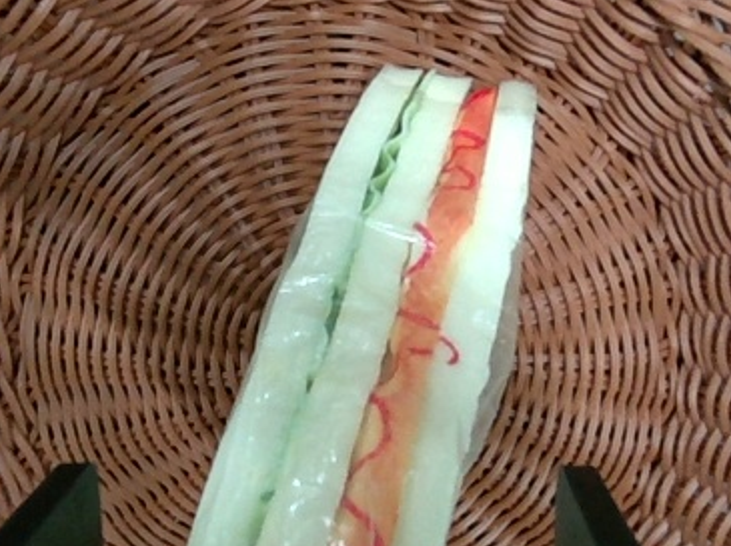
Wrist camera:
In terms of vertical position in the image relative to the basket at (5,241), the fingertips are further down.
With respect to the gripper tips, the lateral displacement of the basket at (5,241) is 11.2 cm to the left.
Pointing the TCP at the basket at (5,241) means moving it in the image up.
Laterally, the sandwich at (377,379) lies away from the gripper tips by 0.9 cm to the right.
